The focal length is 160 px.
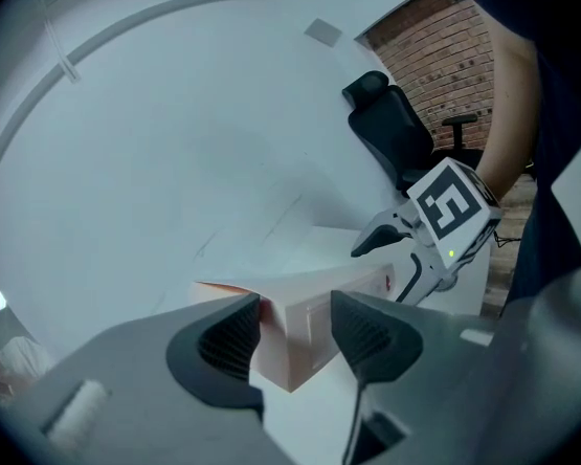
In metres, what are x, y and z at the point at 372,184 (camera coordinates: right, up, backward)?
(0.508, 0.291, -0.880)

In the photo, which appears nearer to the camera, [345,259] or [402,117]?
[345,259]

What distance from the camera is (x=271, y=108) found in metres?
0.557

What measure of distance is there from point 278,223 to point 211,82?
64.6 centimetres

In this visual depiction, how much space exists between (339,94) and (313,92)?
216 millimetres

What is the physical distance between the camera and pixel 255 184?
1.863 feet

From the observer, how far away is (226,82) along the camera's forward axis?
456mm

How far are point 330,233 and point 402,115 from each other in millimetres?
961

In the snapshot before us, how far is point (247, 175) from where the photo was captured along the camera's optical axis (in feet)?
1.804

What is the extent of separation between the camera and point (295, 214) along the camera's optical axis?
655 millimetres

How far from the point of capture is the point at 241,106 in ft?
1.646

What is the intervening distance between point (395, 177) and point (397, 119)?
390 millimetres

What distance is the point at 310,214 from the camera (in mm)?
688

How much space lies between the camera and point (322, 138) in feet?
2.253

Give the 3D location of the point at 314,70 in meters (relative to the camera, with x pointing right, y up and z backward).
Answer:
(0.129, 0.919, -0.629)

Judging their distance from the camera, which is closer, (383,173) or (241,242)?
(241,242)

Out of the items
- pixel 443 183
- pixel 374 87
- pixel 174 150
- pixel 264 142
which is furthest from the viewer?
pixel 374 87

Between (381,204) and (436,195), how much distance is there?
0.955 meters

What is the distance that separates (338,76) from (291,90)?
455mm

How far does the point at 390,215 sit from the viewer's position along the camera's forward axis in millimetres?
197

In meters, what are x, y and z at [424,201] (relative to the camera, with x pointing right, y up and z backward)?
(0.136, 0.029, -0.128)

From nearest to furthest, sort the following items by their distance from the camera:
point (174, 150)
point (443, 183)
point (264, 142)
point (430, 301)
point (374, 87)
1. point (443, 183)
2. point (430, 301)
3. point (174, 150)
4. point (264, 142)
5. point (374, 87)

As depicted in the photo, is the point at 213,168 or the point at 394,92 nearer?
the point at 213,168
